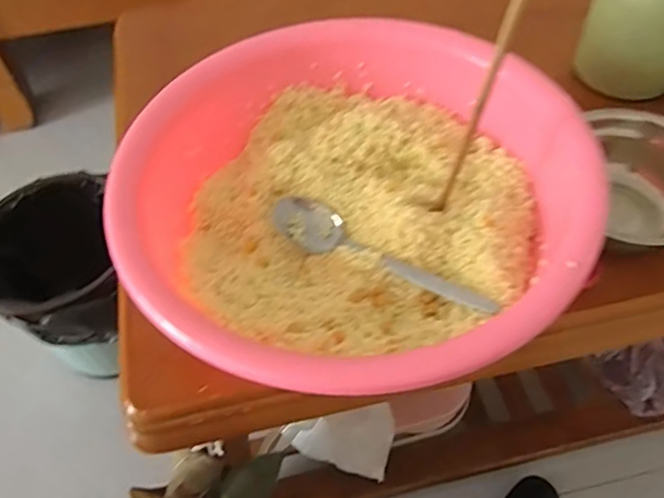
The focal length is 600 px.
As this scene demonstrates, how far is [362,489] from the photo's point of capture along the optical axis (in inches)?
29.72

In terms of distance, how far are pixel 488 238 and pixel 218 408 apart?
0.243 metres

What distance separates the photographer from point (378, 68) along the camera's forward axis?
55.9cm

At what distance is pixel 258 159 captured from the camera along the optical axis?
52.3cm

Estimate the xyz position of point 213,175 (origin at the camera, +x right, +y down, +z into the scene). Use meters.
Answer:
(-0.107, -0.066, 0.540)

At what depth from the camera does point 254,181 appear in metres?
0.507

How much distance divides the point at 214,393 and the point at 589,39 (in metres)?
0.504

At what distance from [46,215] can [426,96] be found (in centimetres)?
56.1

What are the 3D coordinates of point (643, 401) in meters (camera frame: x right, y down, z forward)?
(0.408, 0.200, 0.776)

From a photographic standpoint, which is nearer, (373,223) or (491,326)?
(491,326)

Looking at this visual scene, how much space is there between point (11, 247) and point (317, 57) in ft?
1.752

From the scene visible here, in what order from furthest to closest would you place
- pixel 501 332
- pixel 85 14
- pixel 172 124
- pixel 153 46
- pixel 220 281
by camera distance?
pixel 85 14, pixel 153 46, pixel 172 124, pixel 220 281, pixel 501 332

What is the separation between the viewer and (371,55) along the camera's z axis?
0.552 meters

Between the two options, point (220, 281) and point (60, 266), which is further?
point (60, 266)

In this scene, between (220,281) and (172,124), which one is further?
(172,124)

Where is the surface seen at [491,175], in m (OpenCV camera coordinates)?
(0.133, -0.061, 0.499)

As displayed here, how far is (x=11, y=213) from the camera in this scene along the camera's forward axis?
832 mm

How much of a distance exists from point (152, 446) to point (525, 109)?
0.411 metres

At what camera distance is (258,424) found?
18.70 inches

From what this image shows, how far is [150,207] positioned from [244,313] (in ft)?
0.417

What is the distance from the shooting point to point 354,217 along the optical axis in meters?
0.483

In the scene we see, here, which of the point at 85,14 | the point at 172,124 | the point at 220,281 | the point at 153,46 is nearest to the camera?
the point at 220,281

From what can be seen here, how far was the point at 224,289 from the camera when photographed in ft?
1.479
